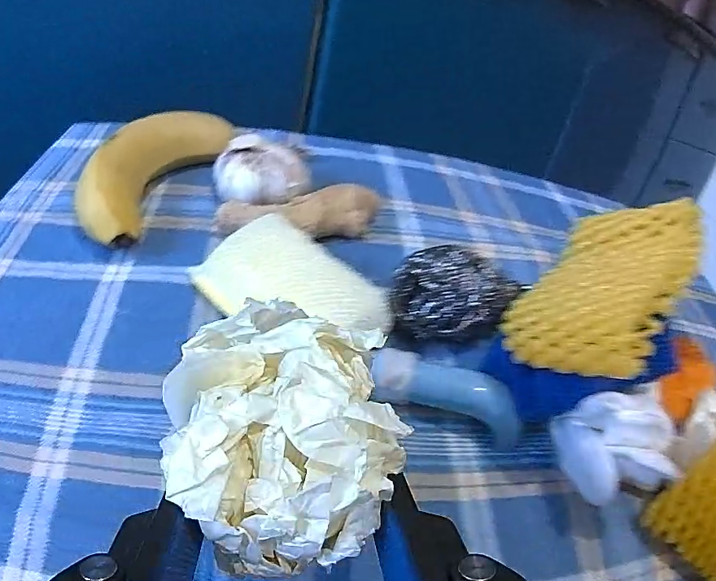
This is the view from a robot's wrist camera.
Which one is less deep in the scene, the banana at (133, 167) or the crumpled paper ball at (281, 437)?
The crumpled paper ball
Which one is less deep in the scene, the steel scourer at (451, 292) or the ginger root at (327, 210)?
The steel scourer
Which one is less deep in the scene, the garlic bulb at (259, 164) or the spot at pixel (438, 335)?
The spot at pixel (438, 335)
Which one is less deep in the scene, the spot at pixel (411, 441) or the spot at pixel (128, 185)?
The spot at pixel (411, 441)
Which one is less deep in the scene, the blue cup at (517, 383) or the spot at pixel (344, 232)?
The blue cup at (517, 383)
